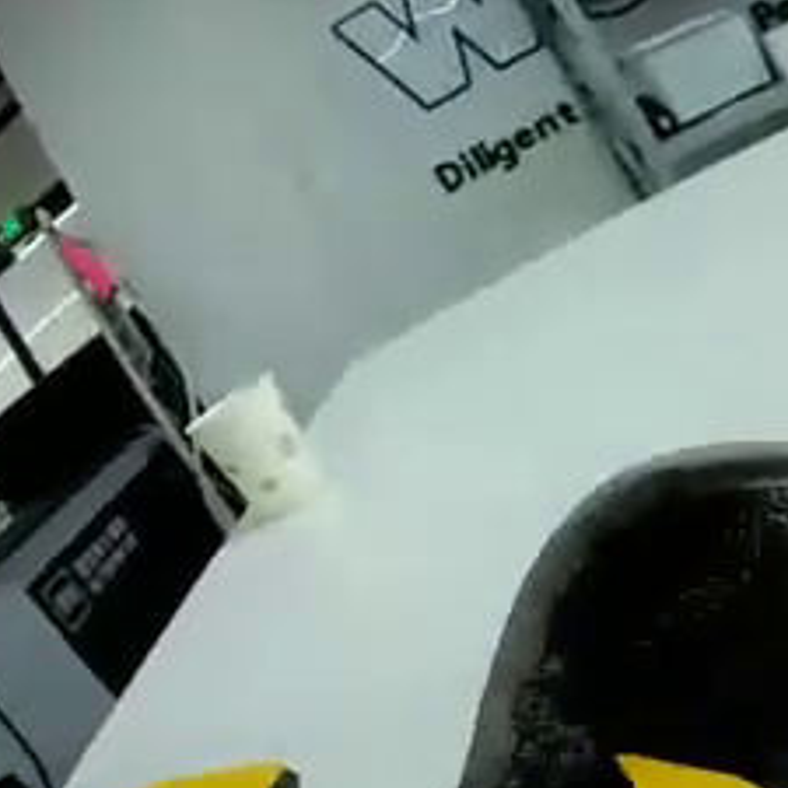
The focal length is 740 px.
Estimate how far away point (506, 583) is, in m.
0.26
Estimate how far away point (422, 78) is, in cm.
232.1
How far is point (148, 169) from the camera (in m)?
2.37
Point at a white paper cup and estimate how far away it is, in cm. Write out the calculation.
Pixel: (260, 446)
Edge pixels: (224, 473), (300, 429)
Span in the image = √((300 - 224)² + (473 - 429)²) = 88 px
Physical span ≈ 6.0 cm
Depth = focal length × physical span / span in the image = 740 × 6.0 / 88 = 50.5 cm
